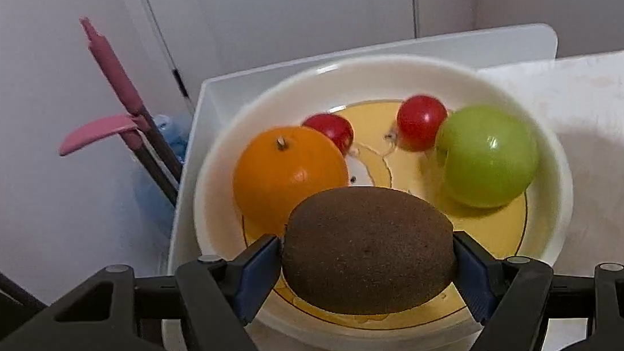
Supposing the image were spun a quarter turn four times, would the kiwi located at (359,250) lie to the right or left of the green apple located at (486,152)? left
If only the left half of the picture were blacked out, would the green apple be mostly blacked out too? no
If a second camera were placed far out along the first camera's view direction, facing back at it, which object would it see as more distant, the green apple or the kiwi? the kiwi
